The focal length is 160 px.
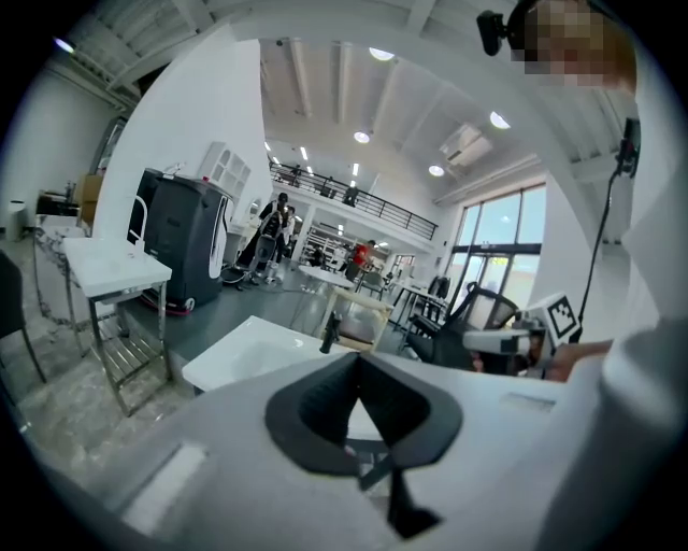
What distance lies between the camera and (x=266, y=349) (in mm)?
554

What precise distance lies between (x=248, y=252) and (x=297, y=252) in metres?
3.578

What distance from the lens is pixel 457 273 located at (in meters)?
5.009

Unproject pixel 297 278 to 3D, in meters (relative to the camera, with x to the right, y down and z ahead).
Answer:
(-1.285, 0.108, 3.744)

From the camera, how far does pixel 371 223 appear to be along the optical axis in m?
6.190

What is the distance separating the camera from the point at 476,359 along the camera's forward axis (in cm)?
20.9

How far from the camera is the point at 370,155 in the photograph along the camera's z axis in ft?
18.562

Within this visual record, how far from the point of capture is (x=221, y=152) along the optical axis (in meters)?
1.791

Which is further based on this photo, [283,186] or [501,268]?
[283,186]

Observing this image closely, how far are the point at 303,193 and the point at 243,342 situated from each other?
21.451ft

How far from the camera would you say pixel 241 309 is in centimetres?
150.8

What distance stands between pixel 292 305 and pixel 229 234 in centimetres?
190.0

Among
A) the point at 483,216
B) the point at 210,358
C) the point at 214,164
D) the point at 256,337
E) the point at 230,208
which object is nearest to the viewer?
the point at 210,358

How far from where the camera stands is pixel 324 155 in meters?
5.784

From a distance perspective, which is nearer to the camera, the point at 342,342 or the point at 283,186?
the point at 342,342

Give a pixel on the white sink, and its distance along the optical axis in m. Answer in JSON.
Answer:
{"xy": [243, 354], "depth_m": 0.444}

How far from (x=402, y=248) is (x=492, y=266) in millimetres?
3711

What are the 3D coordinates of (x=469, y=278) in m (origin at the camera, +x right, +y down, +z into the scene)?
(3.708, 0.144, 4.470)
